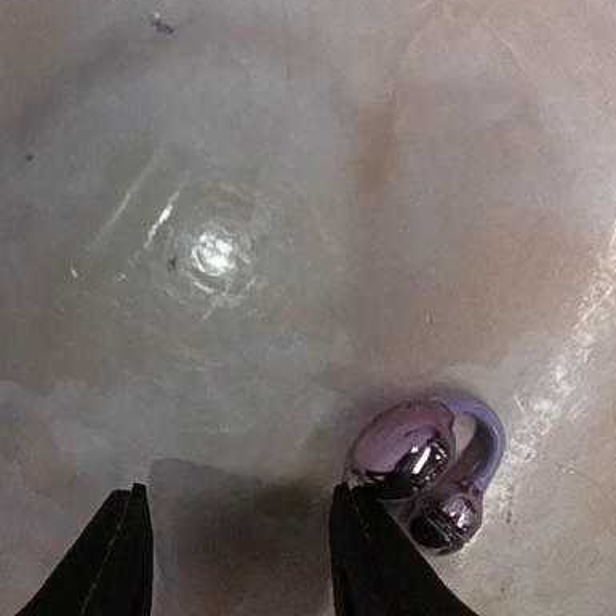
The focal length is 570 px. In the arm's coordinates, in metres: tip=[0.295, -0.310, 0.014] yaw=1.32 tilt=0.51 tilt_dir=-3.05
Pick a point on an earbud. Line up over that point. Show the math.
Earbud: at (402, 456)
Going straight down, the gripper lands at: (245, 497)
Error right in the picture ≈ 0.028 m
Error up in the picture ≈ 0.011 m
Picture right, in the arm's axes = (cos(yaw), sin(yaw)) = (cos(1.32), sin(1.32)) = (0.248, 0.969)
Picture up, in the arm's axes = (-sin(yaw), cos(yaw)) = (-0.969, 0.248)
Move = error right × picture right + error up × picture up = 0.028 × (0.248, 0.969) + 0.011 × (-0.969, 0.248) = (-0.004, 0.030) m
Goal = tip + move = (0.295, -0.310) + (-0.004, 0.030) = (0.291, -0.280) m
Distance to move = √((-0.004)² + 0.030²) = 0.030 m
Lined up to begin with (within 0.02 m)? 0.030 ≥ 0.02, so no
